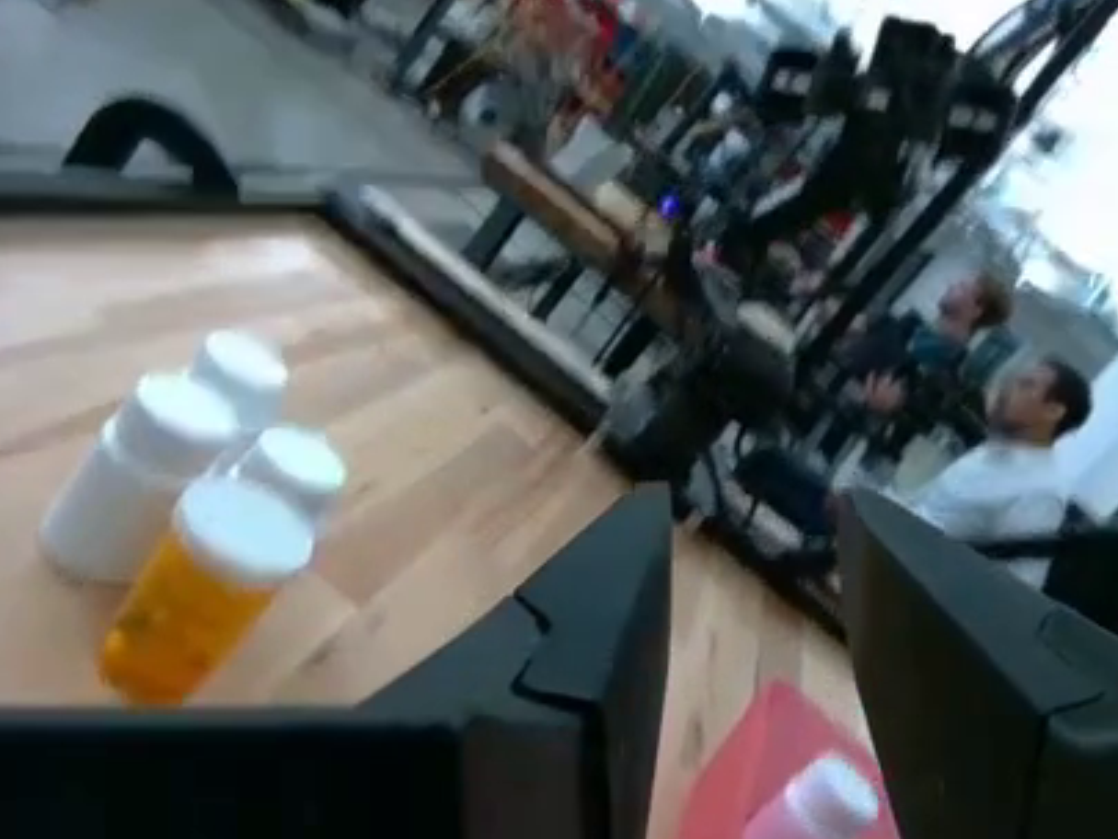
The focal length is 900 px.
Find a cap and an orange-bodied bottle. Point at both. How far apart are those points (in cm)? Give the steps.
Cap: at (172, 418), depth ≈ 30.9 cm
Orange-bodied bottle: at (233, 550), depth ≈ 28.4 cm
Offset across the image ≈ 5.4 cm
Depth offset = 30.9 - 28.4 = 2.5 cm
Straight-line distance = √(offset across the image² + depth offset²) = √(5.4² + 2.5²) = 6.0 cm
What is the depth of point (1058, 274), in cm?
449.9
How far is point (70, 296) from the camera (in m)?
0.453
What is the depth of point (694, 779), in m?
0.475
